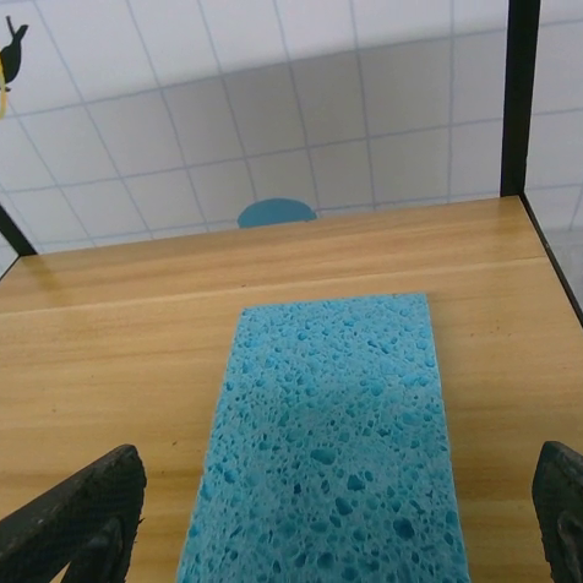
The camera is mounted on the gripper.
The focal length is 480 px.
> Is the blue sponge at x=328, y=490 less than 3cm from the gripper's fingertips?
no
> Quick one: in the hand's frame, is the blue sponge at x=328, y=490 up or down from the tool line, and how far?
3.5cm down
